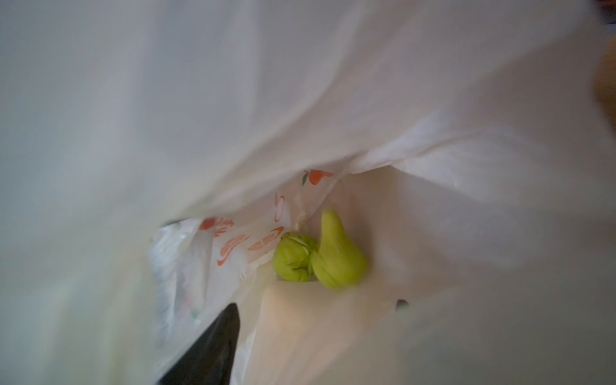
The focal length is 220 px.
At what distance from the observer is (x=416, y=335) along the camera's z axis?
0.073 metres

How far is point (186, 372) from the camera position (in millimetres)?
59

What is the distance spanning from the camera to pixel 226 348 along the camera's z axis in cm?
8.0

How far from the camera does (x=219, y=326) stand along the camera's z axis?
76mm

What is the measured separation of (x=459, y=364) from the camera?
0.405 ft
